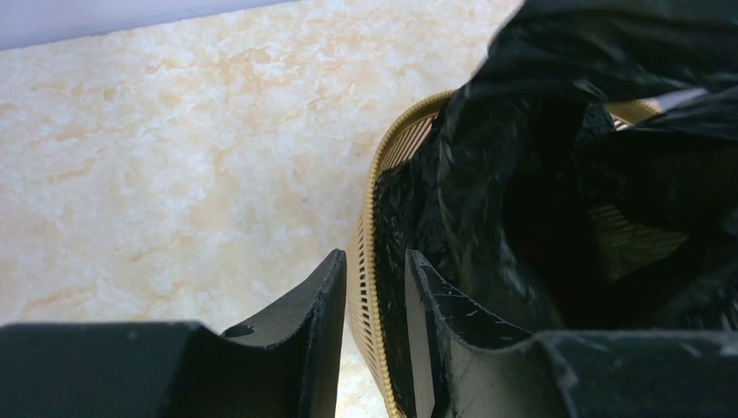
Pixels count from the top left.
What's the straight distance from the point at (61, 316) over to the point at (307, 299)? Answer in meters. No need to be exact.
0.48 m
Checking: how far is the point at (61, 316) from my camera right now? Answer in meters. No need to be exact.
0.42 m
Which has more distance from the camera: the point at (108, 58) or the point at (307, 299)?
The point at (108, 58)
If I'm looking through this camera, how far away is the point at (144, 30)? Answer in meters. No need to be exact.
0.52 m
